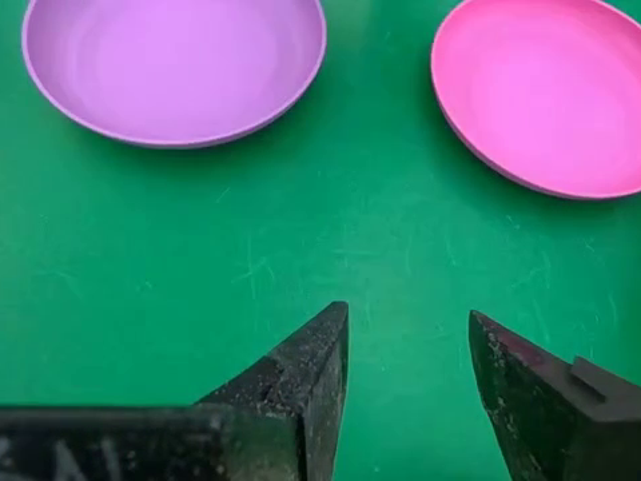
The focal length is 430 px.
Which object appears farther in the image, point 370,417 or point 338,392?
point 370,417

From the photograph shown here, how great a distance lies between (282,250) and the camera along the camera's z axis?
265 mm

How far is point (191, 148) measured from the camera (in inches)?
11.45

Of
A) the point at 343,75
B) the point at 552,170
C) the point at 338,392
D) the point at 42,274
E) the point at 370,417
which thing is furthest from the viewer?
the point at 343,75

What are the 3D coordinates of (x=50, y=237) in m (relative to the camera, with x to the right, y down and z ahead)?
(-0.156, -0.002, 0.266)

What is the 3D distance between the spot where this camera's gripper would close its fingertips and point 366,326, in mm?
144

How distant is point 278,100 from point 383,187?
92 millimetres

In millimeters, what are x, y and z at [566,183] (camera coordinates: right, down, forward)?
(166, -38, 276)

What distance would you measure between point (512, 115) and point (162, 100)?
245 millimetres

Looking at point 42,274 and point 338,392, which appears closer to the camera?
point 338,392

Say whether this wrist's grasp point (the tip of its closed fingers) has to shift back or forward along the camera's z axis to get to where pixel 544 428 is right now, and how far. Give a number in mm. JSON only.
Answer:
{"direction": "back", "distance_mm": 42}

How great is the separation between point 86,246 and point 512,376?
0.254 meters

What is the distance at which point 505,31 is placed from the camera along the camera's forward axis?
33.6cm

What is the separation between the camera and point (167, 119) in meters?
0.292

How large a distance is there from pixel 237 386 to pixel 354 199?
222mm

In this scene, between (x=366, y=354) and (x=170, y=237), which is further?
(x=170, y=237)

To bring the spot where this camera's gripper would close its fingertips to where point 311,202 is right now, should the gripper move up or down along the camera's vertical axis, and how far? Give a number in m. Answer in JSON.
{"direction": "up", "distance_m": 0.043}

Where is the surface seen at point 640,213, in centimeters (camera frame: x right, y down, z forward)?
(22.2, -1.9, 27.8)

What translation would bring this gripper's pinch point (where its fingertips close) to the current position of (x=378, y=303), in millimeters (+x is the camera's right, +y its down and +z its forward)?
(14, 18, 145)

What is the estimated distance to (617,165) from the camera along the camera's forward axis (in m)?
0.283

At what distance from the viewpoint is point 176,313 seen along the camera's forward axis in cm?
24.9

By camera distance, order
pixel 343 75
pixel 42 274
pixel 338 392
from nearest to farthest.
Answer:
pixel 338 392 → pixel 42 274 → pixel 343 75

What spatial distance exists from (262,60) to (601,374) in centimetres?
30.3

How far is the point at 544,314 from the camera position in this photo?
9.87 inches

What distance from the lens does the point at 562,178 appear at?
27.9 centimetres

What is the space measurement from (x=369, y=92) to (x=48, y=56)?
210 mm

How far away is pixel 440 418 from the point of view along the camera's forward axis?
8.99 inches
